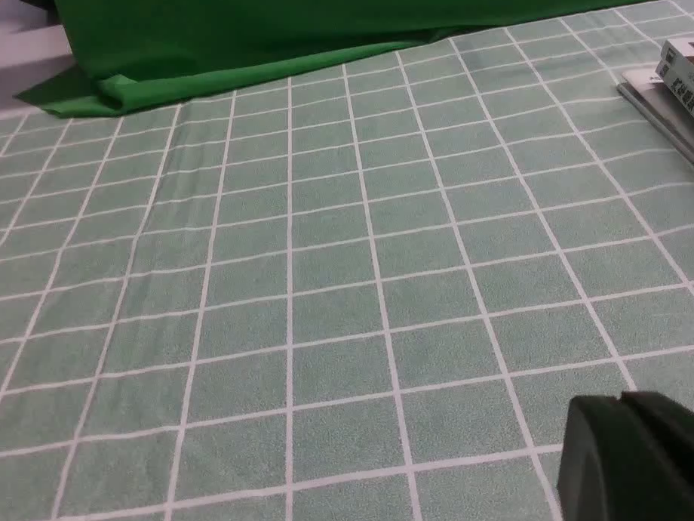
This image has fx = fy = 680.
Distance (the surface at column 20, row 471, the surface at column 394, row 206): 24.5 cm
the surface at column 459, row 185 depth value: 42.8 cm
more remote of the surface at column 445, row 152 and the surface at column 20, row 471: the surface at column 445, row 152
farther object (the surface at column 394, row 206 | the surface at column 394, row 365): the surface at column 394, row 206
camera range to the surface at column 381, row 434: 28.4 cm
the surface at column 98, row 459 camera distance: 29.7 cm
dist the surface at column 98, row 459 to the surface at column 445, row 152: 28.9 cm
